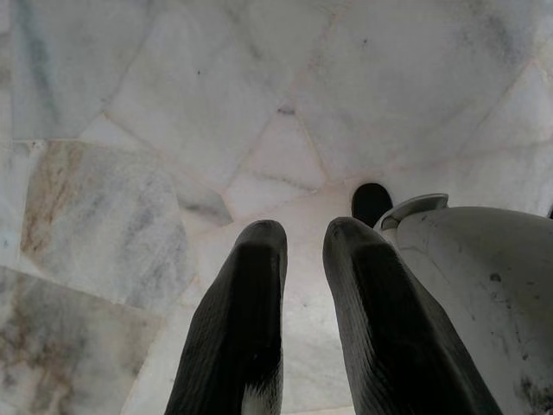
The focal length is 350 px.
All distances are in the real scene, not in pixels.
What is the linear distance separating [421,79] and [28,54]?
82.8cm

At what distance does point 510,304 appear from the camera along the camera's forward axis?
123 mm

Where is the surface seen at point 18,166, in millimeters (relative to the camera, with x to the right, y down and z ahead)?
(-594, -97, 794)

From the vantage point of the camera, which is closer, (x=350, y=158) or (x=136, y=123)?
(x=350, y=158)

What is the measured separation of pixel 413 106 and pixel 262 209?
0.327 m

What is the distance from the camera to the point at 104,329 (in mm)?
762

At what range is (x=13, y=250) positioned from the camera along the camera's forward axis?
809 mm

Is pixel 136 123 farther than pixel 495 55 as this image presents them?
Yes

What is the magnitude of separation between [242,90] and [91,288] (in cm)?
53.4

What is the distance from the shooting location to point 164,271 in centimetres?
72.1

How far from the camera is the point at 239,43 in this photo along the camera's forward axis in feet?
2.176

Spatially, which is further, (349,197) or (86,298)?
(86,298)

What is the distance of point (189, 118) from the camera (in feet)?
2.273

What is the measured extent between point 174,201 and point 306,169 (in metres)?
0.273

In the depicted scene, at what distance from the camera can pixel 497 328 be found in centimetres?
11.9

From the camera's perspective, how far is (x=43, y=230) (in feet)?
2.582

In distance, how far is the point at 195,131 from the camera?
0.691m

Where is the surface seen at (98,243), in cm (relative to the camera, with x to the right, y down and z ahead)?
(-39.2, 7.4, 75.5)

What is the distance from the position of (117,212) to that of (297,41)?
19.63 inches

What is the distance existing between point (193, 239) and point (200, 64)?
0.344m

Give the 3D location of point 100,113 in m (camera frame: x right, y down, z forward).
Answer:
(-0.378, -0.201, 0.738)
